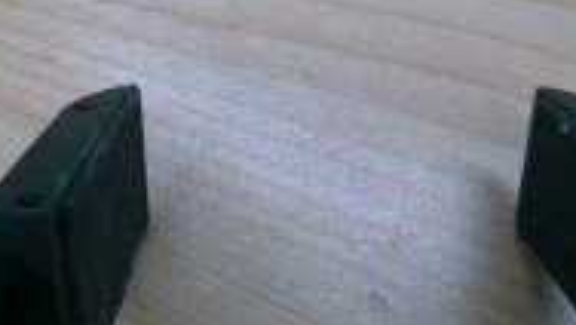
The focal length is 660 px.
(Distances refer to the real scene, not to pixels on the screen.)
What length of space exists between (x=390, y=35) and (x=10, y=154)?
0.231ft

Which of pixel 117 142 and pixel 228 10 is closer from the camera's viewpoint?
pixel 117 142

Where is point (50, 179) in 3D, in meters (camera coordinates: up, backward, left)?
(-0.002, -0.067, 0.024)

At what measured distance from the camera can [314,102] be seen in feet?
0.38

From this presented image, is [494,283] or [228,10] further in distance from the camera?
[228,10]

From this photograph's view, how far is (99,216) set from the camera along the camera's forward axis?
0.240 feet

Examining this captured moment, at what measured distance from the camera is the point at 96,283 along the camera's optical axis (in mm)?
72

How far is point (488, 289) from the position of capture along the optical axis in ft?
0.34

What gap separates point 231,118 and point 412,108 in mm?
32

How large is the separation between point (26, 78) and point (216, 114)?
0.116ft

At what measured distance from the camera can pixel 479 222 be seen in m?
0.11

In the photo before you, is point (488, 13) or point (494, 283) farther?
point (488, 13)

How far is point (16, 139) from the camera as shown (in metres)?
0.11

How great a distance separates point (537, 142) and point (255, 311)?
0.154ft

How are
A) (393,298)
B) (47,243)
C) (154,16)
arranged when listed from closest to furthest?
(47,243) < (393,298) < (154,16)

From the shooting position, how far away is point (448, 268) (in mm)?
104

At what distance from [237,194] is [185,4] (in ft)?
0.13

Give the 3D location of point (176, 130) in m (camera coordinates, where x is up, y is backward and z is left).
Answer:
(0.006, -0.113, 0.019)

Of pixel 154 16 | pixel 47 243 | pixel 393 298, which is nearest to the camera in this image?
pixel 47 243

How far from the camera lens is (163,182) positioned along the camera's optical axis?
109 mm

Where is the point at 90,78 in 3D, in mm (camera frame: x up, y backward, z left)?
(15, -117, 35)

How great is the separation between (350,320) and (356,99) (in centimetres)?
3.8

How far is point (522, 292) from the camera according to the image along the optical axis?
0.336 feet
